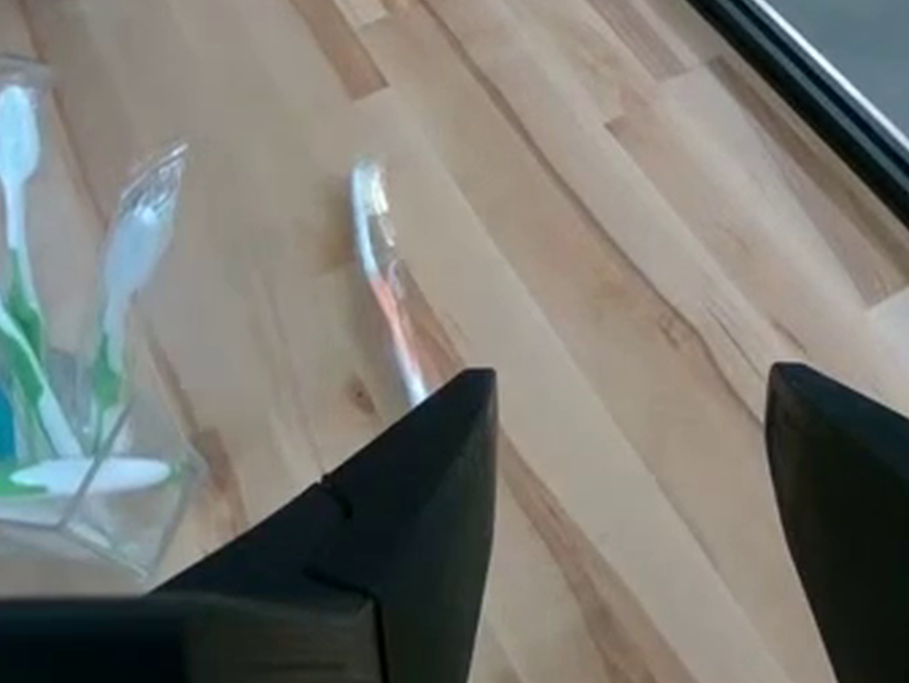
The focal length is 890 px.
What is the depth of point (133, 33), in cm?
51.4
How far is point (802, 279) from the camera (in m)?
0.430
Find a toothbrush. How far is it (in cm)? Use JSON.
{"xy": [14, 136], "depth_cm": 28.4}
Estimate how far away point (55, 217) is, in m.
0.444
